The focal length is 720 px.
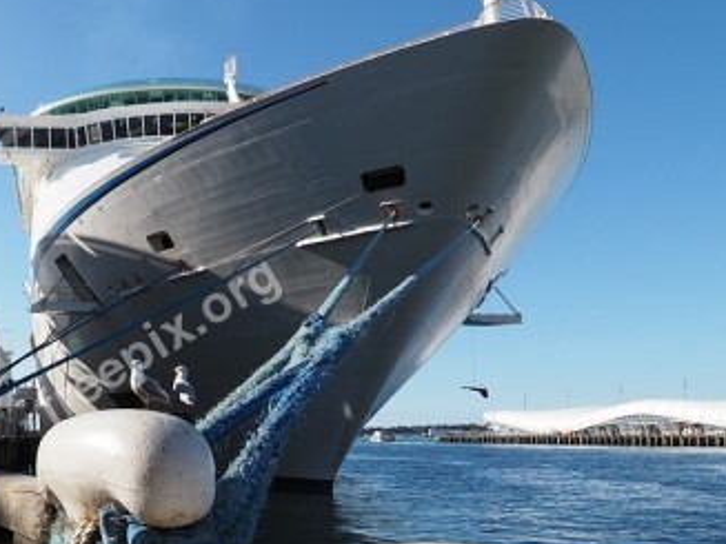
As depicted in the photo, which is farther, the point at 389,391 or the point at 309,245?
the point at 389,391

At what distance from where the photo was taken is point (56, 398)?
17.1m

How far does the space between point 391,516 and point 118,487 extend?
1225cm

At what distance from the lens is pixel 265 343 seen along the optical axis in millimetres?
10871

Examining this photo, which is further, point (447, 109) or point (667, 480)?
point (667, 480)

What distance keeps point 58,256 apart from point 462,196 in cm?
701

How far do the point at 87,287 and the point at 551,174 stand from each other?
7726mm

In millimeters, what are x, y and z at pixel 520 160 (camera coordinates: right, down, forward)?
(1939, -1352, 10754)

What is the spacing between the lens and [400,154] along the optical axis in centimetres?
975

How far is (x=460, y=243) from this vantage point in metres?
10.1

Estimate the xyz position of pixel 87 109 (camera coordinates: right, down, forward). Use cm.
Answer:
(-724, -416, 1893)

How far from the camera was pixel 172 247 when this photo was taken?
1089 centimetres

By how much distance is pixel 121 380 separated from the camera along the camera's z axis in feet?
40.9

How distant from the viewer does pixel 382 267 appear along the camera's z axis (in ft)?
33.9

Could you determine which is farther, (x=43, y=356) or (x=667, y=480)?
(x=667, y=480)

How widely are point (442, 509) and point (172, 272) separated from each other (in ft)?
29.6

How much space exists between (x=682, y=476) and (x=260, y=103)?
2999 cm

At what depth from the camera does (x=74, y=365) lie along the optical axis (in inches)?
526

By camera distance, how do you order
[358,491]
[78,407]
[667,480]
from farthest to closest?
[667,480] → [358,491] → [78,407]

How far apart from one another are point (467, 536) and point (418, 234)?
5.33 meters

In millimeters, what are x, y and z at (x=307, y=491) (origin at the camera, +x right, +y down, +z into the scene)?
(-1054, 4086, 13085)

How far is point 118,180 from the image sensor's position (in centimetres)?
1075

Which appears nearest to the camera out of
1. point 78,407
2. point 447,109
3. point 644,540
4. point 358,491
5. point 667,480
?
point 447,109
